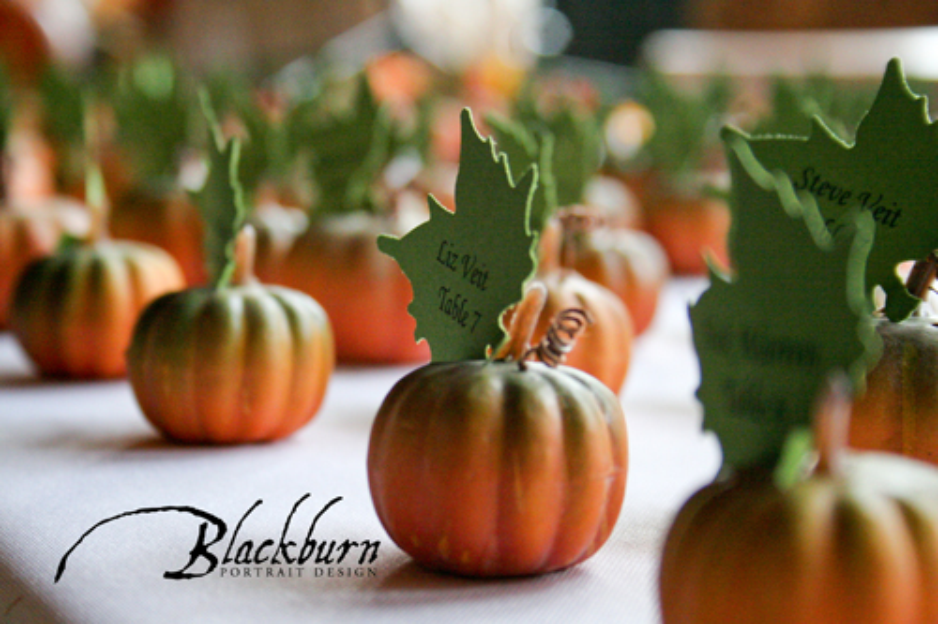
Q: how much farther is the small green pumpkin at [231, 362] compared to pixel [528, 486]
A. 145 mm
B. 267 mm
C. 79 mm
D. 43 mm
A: A
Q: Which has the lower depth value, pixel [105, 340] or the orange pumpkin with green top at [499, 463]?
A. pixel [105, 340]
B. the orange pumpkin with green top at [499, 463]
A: B
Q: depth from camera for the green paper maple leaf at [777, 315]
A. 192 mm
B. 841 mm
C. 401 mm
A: C
